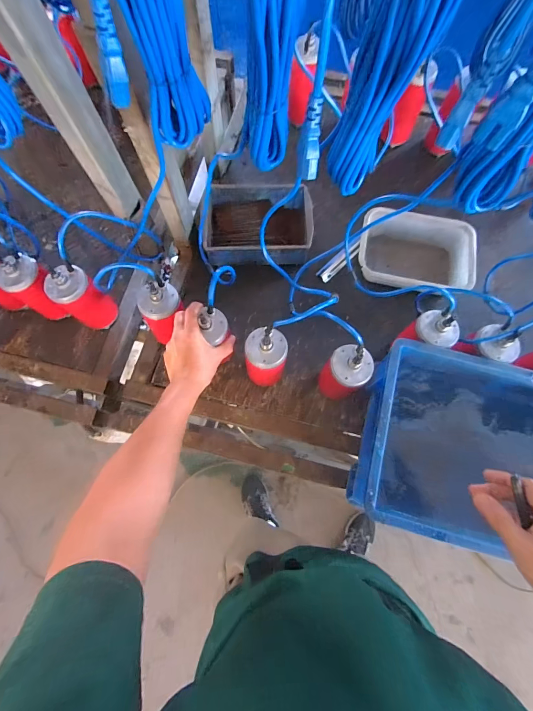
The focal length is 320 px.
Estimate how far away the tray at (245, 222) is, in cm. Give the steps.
Edge pixels: (204, 226), (313, 226)
Real size ≈ 25.8 cm
Size in pixels = 313 - 204 = 109 px
Distance = focal length * real size / size in pixels = 320 * 25.8 / 109 = 75.7 cm
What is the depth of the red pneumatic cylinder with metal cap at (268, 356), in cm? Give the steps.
Edge pixels: (266, 327), (266, 387)
Real size ≈ 11.5 cm
Size in pixels = 387 - 327 = 60 px
Distance = focal length * real size / size in pixels = 320 * 11.5 / 60 = 61.3 cm
